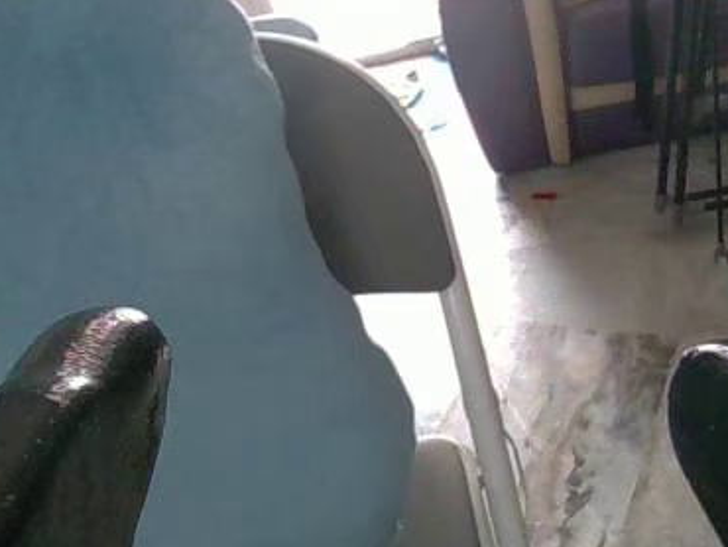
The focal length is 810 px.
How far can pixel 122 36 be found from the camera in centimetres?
43.5

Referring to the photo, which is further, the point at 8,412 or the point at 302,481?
the point at 302,481

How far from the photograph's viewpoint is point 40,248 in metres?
0.449

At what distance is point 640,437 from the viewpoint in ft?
3.363

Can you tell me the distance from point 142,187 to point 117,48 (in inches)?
2.99

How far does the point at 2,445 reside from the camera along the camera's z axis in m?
0.067

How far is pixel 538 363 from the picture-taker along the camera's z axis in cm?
119.0

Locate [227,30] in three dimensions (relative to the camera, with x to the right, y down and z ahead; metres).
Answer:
(-0.075, -0.132, 0.440)

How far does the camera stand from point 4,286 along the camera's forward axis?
45.5cm

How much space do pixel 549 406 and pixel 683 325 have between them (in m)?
0.247

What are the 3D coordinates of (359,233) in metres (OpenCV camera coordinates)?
(-0.003, -0.025, 0.493)

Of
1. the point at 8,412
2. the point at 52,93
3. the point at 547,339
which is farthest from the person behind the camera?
the point at 547,339

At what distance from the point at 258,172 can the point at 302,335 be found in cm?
9.3

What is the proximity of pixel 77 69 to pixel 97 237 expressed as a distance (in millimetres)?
91

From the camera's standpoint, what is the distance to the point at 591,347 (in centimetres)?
118.8

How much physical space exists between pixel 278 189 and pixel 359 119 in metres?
0.081

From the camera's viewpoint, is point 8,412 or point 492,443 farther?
point 492,443

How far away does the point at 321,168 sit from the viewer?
1.615 feet

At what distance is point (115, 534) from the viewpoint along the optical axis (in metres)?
0.083

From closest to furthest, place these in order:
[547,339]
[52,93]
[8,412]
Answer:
1. [8,412]
2. [52,93]
3. [547,339]

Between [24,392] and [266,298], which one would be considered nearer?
[24,392]

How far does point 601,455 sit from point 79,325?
1014 mm

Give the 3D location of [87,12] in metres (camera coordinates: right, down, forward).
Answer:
(-0.150, -0.141, 0.439)
